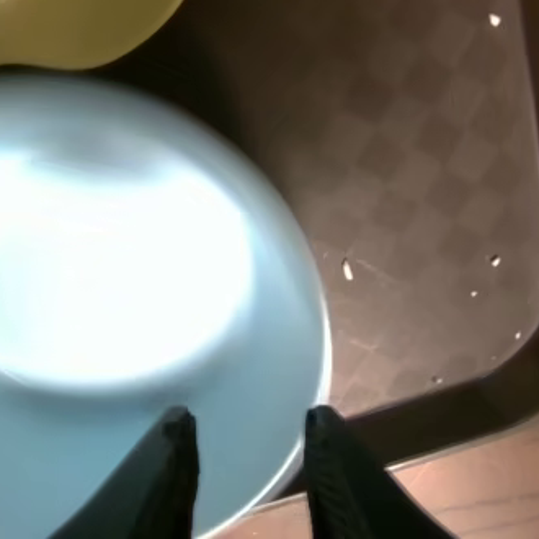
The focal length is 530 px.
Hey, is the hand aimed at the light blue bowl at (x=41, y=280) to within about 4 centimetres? no
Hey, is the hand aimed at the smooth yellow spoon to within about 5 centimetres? no
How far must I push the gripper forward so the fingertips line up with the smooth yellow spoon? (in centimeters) 7.2 centimetres
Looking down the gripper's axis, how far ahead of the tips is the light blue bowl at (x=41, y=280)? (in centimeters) 5.8 centimetres
